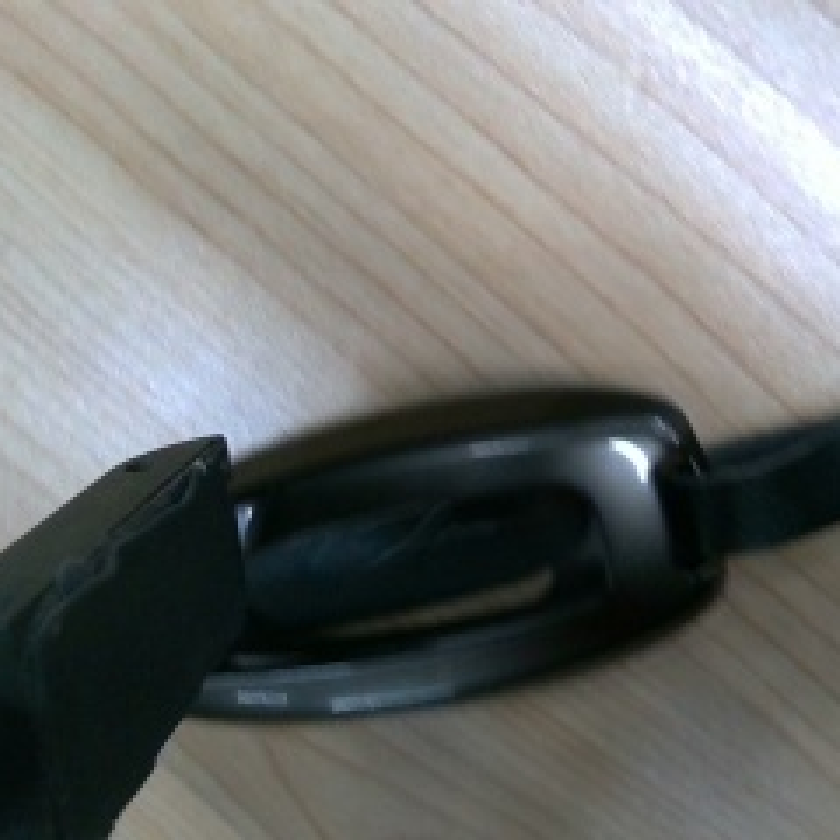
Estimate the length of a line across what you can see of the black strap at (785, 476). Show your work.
Actual size ≈ 1.4 cm
Endpoints: (775, 436), (800, 535)
Apparent size = √((800 - 775)² + (535 - 436)²) = 102 px
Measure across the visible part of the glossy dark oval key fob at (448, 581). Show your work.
Actual size ≈ 4.2 cm
Endpoints: (417, 411), (468, 690)
Apparent size = √((468 - 417)² + (690 - 411)²) = 284 px
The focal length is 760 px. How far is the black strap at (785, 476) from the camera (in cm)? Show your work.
Distance = focal length · actual size / apparent size = 760 · 1.4 / 102 = 10.4 cm
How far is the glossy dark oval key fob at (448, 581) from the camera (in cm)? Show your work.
Distance = focal length · actual size / apparent size = 760 · 4.2 / 284 = 11.2 cm
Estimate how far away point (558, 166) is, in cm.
10.3
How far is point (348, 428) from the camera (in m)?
0.112
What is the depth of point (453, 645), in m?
0.112
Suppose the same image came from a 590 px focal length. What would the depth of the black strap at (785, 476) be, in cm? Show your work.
Distance = focal length · actual size / apparent size = 590 · 1.4 / 102 = 8.1 cm
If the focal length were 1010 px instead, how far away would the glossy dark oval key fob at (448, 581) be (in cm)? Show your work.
Distance = focal length · actual size / apparent size = 1010 · 4.2 / 284 = 14.9 cm
